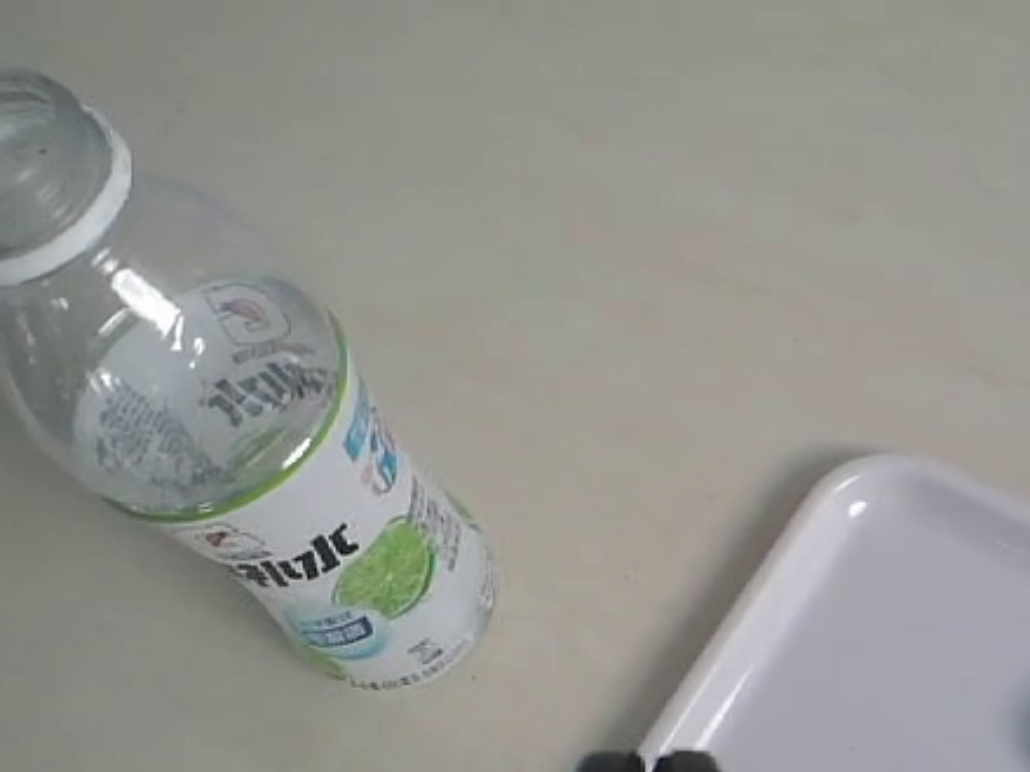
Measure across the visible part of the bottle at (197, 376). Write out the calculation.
True size: about 6.6 cm
Edges: (87, 487), (293, 281)
Size in the image = sqrt((293 - 87)^2 + (487 - 281)^2) = 291 px
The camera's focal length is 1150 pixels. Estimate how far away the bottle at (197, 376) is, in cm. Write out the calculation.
Distance = focal length * true size / size in the image = 1150 * 6.6 / 291 = 26.1 cm
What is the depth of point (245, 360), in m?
0.261
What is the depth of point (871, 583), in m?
0.383
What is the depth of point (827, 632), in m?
0.378
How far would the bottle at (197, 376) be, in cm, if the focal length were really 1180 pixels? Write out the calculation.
Distance = focal length * true size / size in the image = 1180 * 6.6 / 291 = 26.8 cm
